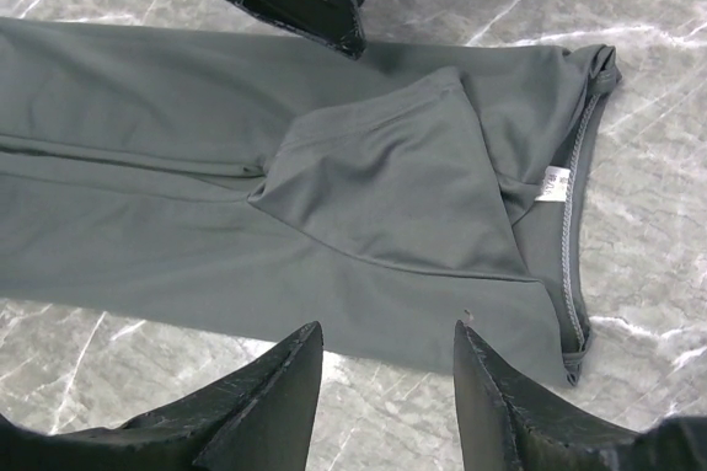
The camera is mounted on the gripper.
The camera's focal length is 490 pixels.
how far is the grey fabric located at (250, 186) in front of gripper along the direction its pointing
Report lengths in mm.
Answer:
186mm
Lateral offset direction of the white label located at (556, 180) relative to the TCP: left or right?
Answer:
right
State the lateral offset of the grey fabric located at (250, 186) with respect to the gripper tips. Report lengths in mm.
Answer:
104mm to the left
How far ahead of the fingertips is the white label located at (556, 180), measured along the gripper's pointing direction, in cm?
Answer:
15.8cm
